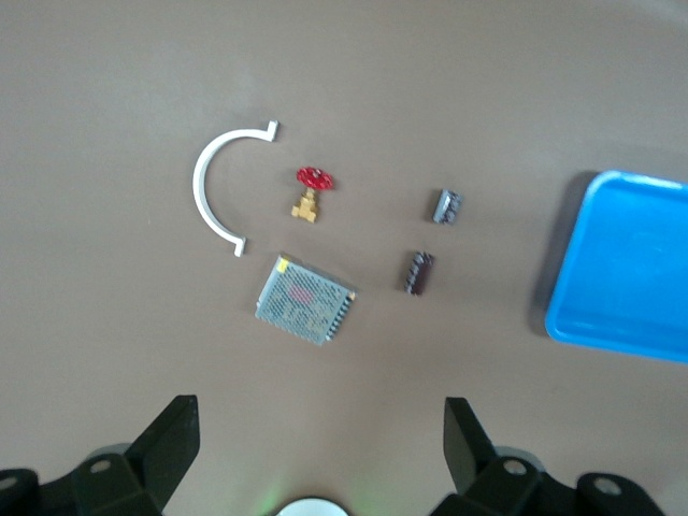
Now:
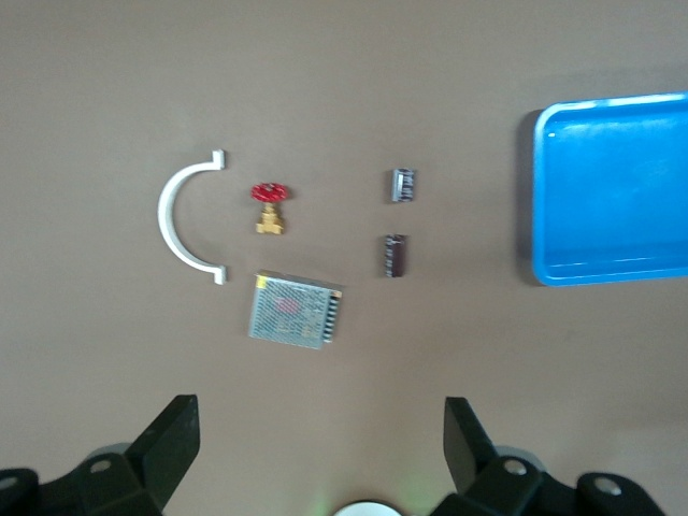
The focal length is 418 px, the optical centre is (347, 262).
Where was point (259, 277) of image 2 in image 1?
[281, 260]
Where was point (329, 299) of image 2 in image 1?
[343, 299]
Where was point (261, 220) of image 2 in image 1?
[299, 204]
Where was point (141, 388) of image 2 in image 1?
[125, 338]
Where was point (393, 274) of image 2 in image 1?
[413, 291]
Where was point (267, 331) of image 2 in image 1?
[273, 314]
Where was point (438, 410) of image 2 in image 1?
[415, 429]
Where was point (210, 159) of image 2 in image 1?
[263, 128]
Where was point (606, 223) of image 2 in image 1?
[623, 294]
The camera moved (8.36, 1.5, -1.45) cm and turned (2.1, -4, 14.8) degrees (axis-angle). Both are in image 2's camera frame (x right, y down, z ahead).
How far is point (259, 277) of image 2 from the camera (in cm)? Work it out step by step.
In image 1: (281, 260)
Lens distortion: small
Corrected for the turn = (281, 260) rotated by (-2.1, 4, -14.8) degrees = (314, 288)
Parallax in x = 314 - 259 = 55 px
Pixels from centre = 314 - 347 = -33 px
Depth = (focal length * move right - pixels from centre * move ahead) / parallax = (418 * 8.36 - (-33) * (-1.45)) / 55 = (3494.48 - 47.85) / 55 = 3446.63 / 55 = 62.7 cm
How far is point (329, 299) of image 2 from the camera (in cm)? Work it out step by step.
In image 1: (343, 299)
Lens distortion: small
Corrected for the turn = (343, 299) rotated by (-2.1, 4, -14.8) degrees = (384, 310)
Parallax in x = 384 - 329 = 55 px
Pixels from centre = 384 - 347 = 37 px
Depth = (focal length * move right - pixels from centre * move ahead) / parallax = (418 * 8.36 - 37 * (-1.45)) / 55 = (3494.48 - (-53.65)) / 55 = 3548.13 / 55 = 64.5 cm
